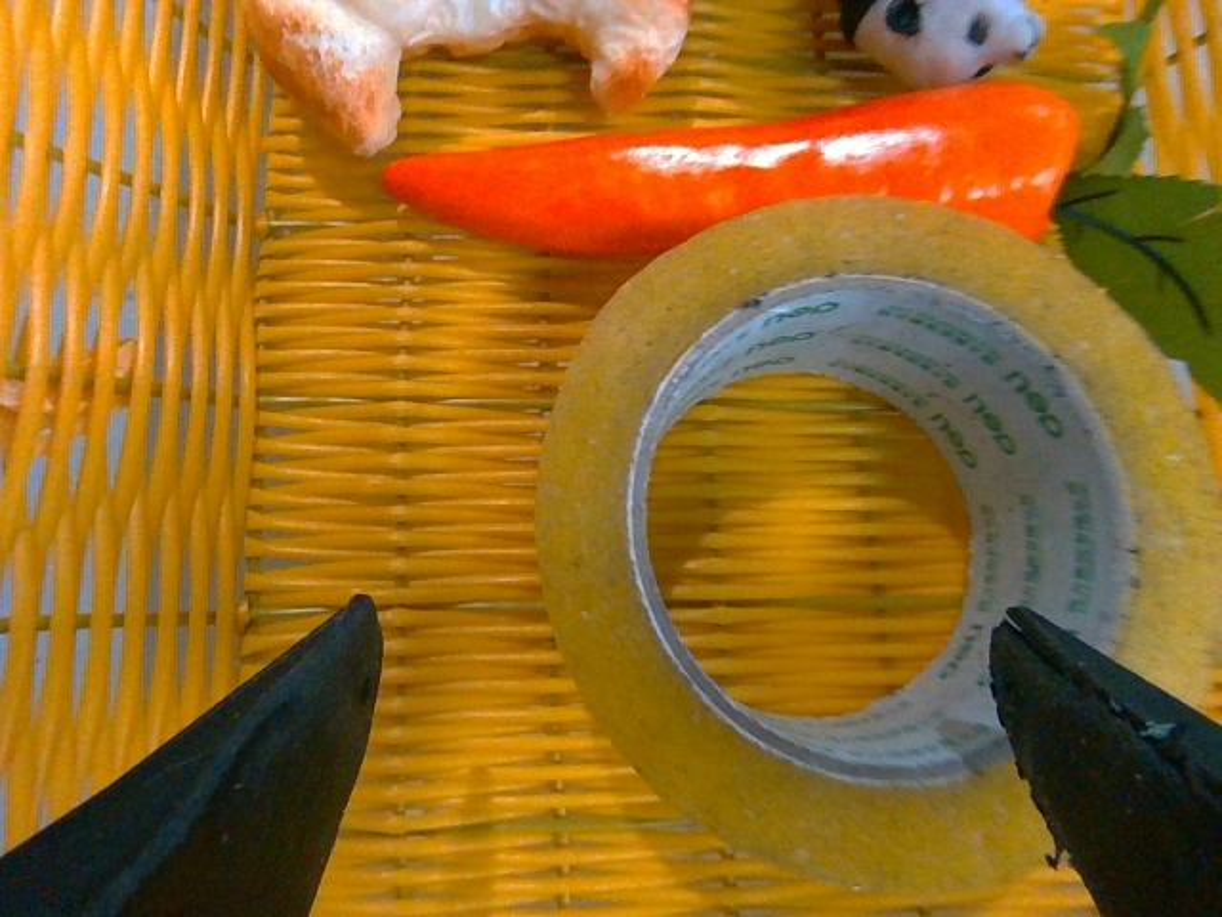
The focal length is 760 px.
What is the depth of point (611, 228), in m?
0.160
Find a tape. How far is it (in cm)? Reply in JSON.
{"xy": [1054, 411], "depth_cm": 12.8}
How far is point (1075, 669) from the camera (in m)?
0.085
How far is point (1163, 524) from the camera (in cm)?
11.8
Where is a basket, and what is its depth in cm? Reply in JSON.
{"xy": [277, 390], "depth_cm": 16.7}
